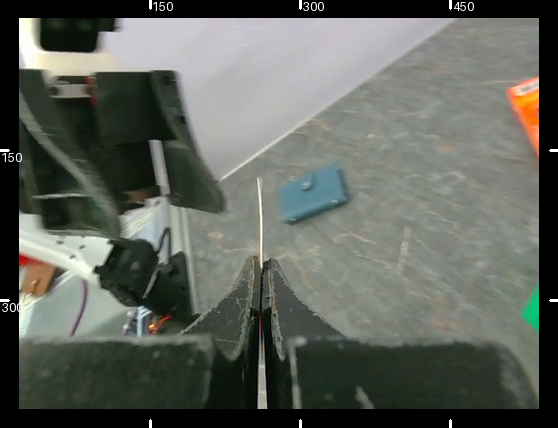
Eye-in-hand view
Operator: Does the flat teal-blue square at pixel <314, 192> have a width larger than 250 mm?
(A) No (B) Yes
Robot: A
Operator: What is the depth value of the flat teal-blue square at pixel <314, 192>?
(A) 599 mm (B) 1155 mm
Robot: A
